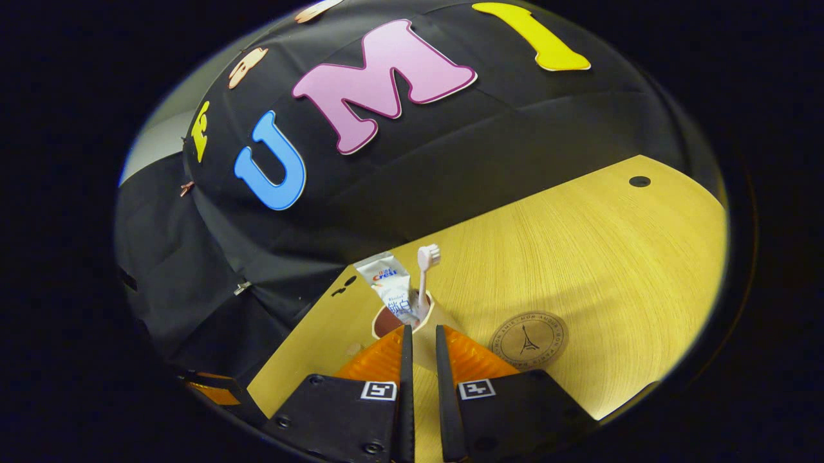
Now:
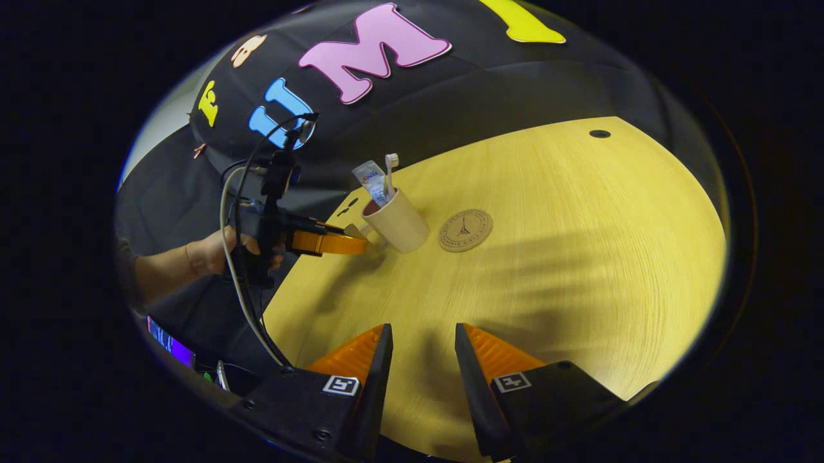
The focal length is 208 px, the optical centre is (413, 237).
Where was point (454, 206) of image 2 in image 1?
[505, 306]
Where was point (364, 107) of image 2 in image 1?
[365, 159]
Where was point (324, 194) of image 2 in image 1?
[317, 266]
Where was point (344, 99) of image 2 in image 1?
[341, 147]
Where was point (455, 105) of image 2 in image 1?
[480, 159]
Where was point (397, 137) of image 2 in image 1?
[408, 203]
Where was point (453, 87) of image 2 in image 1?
[478, 136]
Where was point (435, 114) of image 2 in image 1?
[455, 173]
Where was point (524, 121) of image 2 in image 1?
[557, 177]
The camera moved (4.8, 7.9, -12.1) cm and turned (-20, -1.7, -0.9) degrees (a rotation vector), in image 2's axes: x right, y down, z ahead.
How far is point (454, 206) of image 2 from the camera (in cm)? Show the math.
Same point in image 1: (505, 306)
Lens distortion: too large to triangulate
Depth ≈ 36.8 cm
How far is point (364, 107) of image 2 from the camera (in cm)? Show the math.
Same point in image 1: (365, 159)
Lens distortion: too large to triangulate
Depth ≈ 47.2 cm
